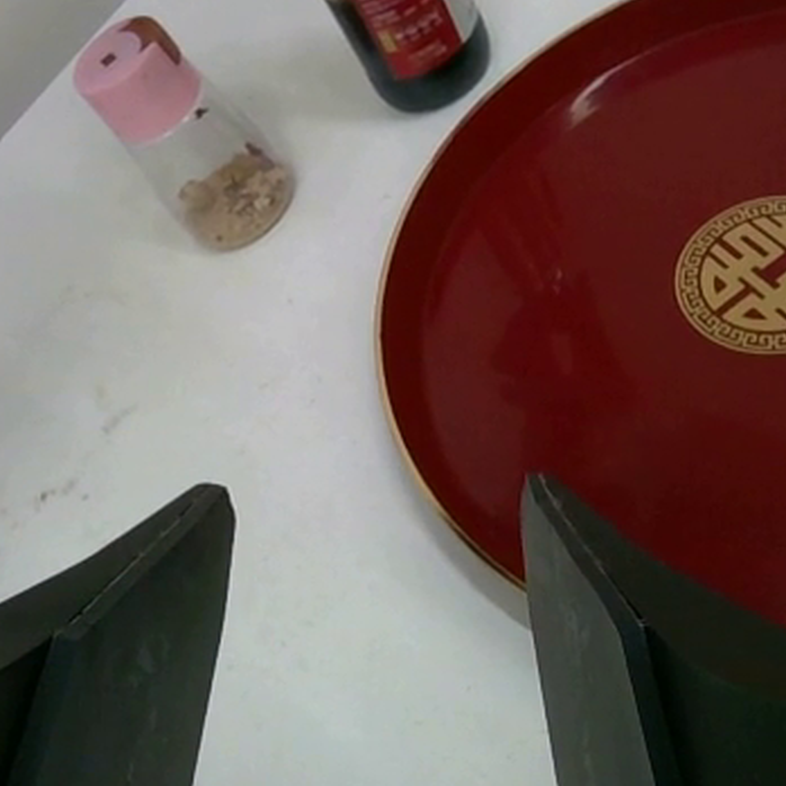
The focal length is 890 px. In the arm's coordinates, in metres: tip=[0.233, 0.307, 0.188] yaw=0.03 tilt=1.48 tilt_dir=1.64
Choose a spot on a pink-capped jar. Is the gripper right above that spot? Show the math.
Pink-capped jar: at (203, 156)
Spot straight below the gripper: (601, 721)
Offset right in the picture ≈ -0.141 m
Offset up in the picture ≈ 0.256 m
Picture right, in the arm's axes = (cos(yaw), sin(yaw)) = (cos(0.03), sin(0.03)) = (1.000, 0.030)
Picture up, in the arm's axes = (-sin(yaw), cos(yaw)) = (-0.030, 1.000)
Move = offset right × picture right + offset up × picture up = -0.141 × (1.000, 0.030) + 0.256 × (-0.030, 1.000) = (-0.149, 0.252) m
New position = tip + move = (0.233, 0.307) + (-0.149, 0.252) = (0.084, 0.559) m
Distance to move = √((-0.149)² + 0.252²) = 0.293 m
Lined up (within 0.02 m)? 0.293 ≥ 0.02, so no
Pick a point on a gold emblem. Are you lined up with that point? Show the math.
Gold emblem: at (778, 275)
Spot straight below the gripper: (601, 721)
Offset right in the picture ≈ 0.086 m
Offset up in the picture ≈ 0.145 m
Picture right, in the arm's axes = (cos(yaw), sin(yaw)) = (cos(0.03), sin(0.03)) = (1.000, 0.030)
Picture up, in the arm's axes = (-sin(yaw), cos(yaw)) = (-0.030, 1.000)
Move = offset right × picture right + offset up × picture up = 0.086 × (1.000, 0.030) + 0.145 × (-0.030, 1.000) = (0.082, 0.148) m
New position = tip + move = (0.233, 0.307) + (0.082, 0.148) = (0.315, 0.455) m
Distance to move = √(0.082² + 0.148²) = 0.169 m
Lined up (within 0.02 m)? 0.169 ≥ 0.02, so no
